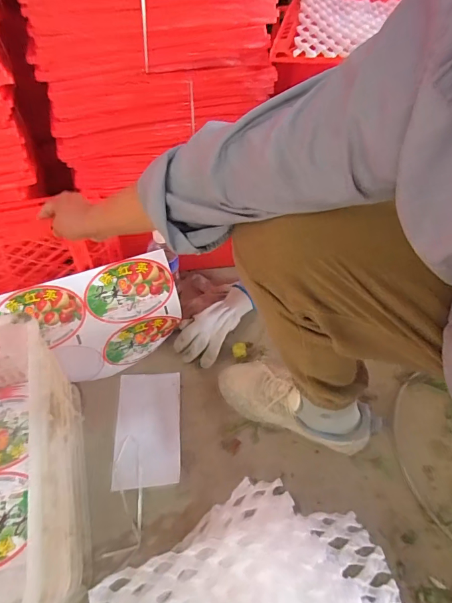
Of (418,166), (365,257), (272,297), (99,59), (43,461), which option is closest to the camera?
(418,166)

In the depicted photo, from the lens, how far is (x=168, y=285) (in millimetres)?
721

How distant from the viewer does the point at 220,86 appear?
0.653 meters

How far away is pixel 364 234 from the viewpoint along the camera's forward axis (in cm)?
33.0

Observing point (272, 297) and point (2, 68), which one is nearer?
point (272, 297)

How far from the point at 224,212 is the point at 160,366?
0.502 m

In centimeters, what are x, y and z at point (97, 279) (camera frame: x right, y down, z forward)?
(-23.7, -4.5, 67.4)

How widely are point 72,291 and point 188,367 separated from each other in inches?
11.36

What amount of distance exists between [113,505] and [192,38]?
81.1 cm

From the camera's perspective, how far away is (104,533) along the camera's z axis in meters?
0.654

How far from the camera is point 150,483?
688mm

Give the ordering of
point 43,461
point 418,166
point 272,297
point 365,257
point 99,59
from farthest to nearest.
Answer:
point 99,59 → point 43,461 → point 272,297 → point 365,257 → point 418,166

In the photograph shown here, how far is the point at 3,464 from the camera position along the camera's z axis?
0.604 m

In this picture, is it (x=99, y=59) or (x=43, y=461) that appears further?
(x=99, y=59)

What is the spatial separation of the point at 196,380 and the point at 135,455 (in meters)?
0.177

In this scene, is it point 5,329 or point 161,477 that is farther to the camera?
point 161,477

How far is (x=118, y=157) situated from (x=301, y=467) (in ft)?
2.206

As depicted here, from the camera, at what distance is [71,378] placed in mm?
748

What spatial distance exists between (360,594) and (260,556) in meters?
0.119

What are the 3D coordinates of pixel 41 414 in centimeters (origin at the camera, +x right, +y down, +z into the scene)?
(-25.8, 15.0, 53.3)

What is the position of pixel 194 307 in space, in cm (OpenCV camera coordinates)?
(-7.4, 0.5, 84.3)

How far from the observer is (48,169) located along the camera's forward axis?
3.191 ft

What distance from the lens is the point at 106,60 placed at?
57.8 centimetres
